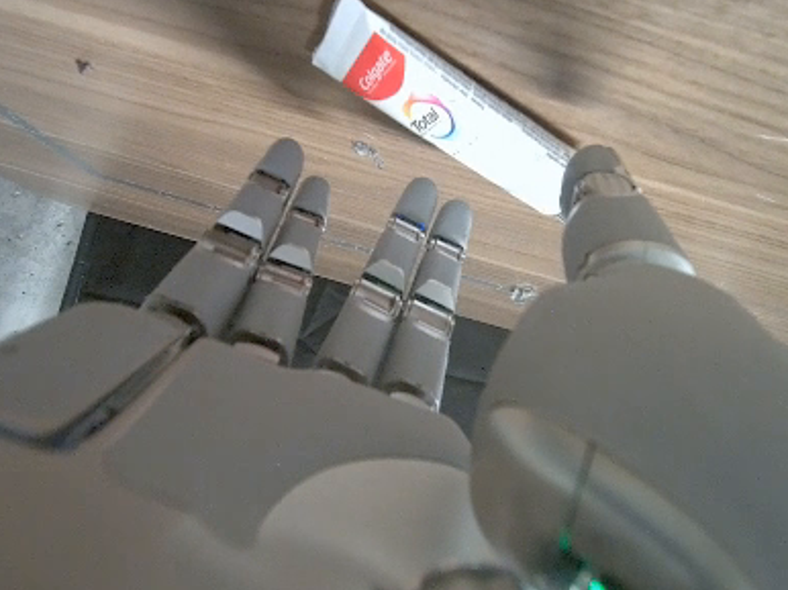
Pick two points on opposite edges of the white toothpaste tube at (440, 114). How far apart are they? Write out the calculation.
True size ≈ 2.4 cm
Edge pixels: (425, 137), (469, 75)
Size in the image = √((469 − 425)² + (137 − 75)²) = 76 px
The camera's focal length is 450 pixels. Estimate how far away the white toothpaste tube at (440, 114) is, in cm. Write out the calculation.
Depth = focal length × true size / size in the image = 450 × 2.4 / 76 = 14.2 cm
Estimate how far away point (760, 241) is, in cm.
20.3
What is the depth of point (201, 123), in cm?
24.6
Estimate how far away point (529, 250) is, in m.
0.300
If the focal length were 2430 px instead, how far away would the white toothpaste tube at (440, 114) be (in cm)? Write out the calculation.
Depth = focal length × true size / size in the image = 2430 × 2.4 / 76 = 76.7 cm
